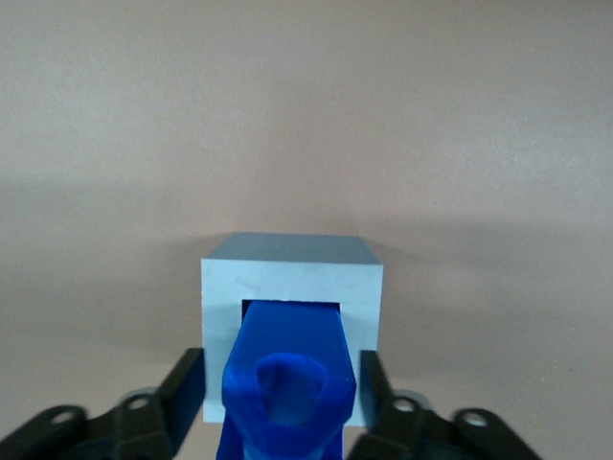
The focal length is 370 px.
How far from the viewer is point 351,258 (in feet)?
0.64

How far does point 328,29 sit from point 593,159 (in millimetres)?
203

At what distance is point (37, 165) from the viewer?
246 millimetres

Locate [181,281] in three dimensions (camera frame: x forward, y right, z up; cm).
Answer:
(26.1, -9.2, -3.6)

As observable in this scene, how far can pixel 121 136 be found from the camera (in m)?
0.24

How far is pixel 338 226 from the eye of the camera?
0.26m

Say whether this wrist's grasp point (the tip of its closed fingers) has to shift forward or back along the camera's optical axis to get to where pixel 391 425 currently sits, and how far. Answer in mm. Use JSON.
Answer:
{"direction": "back", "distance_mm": 62}

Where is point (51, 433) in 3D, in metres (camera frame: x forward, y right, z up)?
(0.089, -0.063, -0.050)

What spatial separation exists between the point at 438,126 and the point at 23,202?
0.29 metres

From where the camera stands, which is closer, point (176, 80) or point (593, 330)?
point (176, 80)

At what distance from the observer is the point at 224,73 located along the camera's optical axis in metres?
0.24

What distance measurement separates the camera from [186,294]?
10.35 inches

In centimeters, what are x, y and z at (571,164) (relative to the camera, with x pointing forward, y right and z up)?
(25.4, 18.1, 4.6)

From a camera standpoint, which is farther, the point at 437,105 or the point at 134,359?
the point at 134,359

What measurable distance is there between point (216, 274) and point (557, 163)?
9.43 inches

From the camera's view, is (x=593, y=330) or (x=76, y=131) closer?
(x=76, y=131)

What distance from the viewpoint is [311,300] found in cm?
18.2

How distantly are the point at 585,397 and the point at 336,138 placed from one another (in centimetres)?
27.5

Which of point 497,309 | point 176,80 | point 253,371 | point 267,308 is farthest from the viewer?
point 497,309

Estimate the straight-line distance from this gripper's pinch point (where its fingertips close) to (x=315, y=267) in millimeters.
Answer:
45

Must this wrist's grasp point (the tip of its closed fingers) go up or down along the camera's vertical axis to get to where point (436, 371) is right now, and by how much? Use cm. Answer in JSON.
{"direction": "down", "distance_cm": 5.3}

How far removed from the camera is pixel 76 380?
27.1cm

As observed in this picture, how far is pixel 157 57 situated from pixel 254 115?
0.07 metres

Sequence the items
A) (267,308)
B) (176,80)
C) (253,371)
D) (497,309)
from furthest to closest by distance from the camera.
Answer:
(497,309) → (176,80) → (267,308) → (253,371)

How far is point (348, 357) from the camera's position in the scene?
0.14m

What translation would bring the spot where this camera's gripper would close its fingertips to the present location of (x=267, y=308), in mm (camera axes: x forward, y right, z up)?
(21, -11, 16)

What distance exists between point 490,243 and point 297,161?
14.9 cm
